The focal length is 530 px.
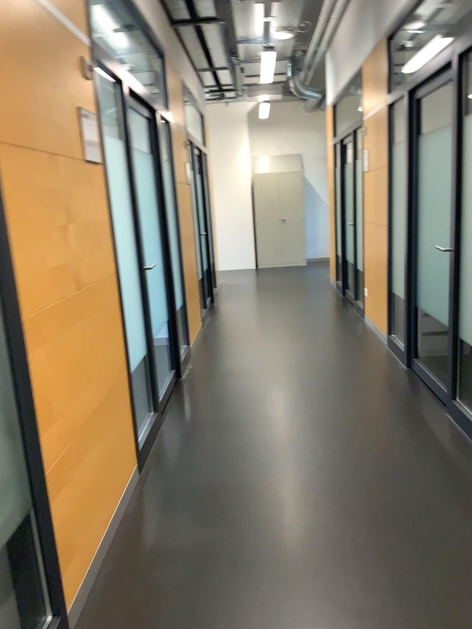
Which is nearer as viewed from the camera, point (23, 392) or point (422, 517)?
point (23, 392)

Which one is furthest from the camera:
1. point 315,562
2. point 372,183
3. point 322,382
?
point 372,183

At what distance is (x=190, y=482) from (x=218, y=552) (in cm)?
59

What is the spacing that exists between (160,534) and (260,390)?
1781 mm

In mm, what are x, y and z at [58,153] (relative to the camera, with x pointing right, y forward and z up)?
(-641, 1923, 582)

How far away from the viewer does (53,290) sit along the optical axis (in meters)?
1.81

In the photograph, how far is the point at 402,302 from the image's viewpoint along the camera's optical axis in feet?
15.0

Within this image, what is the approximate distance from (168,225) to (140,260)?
88 cm

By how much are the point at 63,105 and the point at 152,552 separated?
5.86ft

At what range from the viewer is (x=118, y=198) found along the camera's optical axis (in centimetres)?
278

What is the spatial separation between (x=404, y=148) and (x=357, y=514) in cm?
301

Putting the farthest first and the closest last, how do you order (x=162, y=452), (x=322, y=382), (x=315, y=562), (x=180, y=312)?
(x=180, y=312)
(x=322, y=382)
(x=162, y=452)
(x=315, y=562)

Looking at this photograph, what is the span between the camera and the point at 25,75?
1.69 metres

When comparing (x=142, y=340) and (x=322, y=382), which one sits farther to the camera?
(x=322, y=382)

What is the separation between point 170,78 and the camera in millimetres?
4617

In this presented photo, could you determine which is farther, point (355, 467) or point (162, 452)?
point (162, 452)

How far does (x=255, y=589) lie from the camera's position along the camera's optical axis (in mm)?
1922

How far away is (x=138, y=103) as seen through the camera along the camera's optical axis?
3.42 metres

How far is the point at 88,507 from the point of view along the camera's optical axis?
204 cm

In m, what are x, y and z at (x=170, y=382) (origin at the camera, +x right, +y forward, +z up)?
(-0.50, 4.10, -0.52)

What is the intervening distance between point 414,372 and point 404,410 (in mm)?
729

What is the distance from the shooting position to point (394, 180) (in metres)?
4.44

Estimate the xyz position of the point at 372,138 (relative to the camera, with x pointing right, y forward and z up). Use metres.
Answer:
(1.22, 4.77, 1.58)
